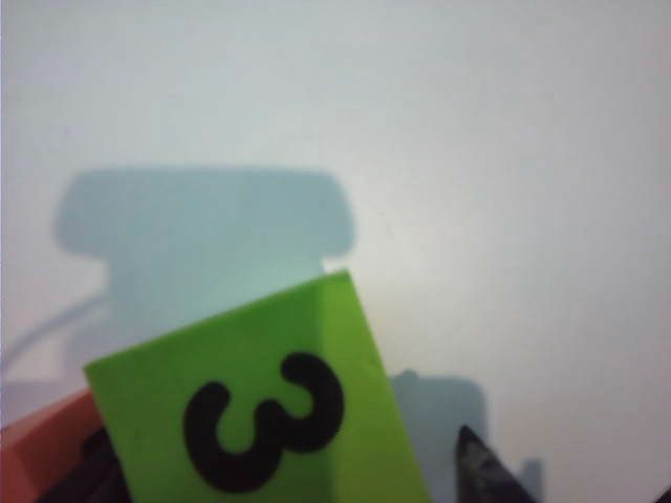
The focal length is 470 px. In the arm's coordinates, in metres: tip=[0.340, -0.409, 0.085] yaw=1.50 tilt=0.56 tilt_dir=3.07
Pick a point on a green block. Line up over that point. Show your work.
Green block: pixel (199, 430)
Going straight down, the gripper lands at: (297, 443)
Offset right in the image ≈ -0.017 m
Offset up in the image ≈ 0.007 m
Image right, in the arm's axes = (cos(yaw), sin(yaw)) = (cos(1.50), sin(1.50)) = (0.071, 0.997)
Image up, in the arm's axes = (-sin(yaw), cos(yaw)) = (-0.997, 0.071)
Move = offset right × image right + offset up × image up = -0.017 × (0.071, 0.997) + 0.007 × (-0.997, 0.071) = (-0.008, -0.016) m
New position = tip + move = (0.340, -0.409) + (-0.008, -0.016) = (0.332, -0.425) m
Distance to move = √((-0.008)² + (-0.016)²) = 0.018 m
Lined up already (within 0.02 m)? 0.018 < 0.02, so yes
